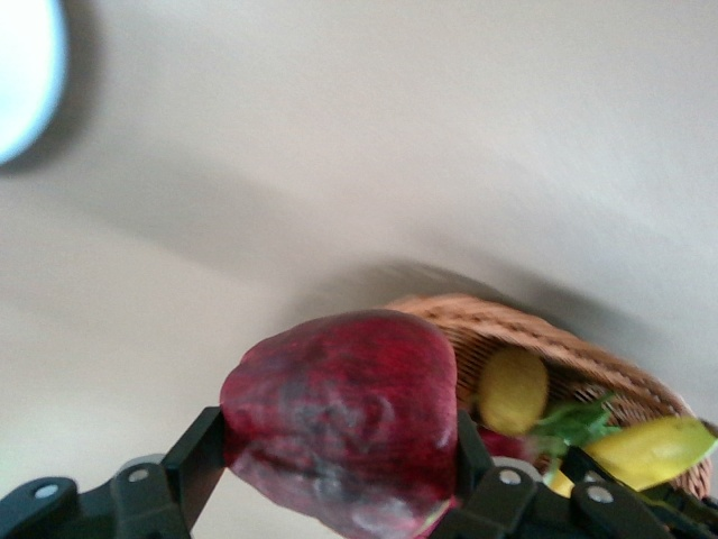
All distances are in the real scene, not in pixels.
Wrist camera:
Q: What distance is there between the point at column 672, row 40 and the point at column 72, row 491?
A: 387 millimetres
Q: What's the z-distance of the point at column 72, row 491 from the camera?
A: 103 millimetres
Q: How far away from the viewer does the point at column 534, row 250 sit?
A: 337 millimetres
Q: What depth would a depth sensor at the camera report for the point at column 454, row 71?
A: 294 millimetres
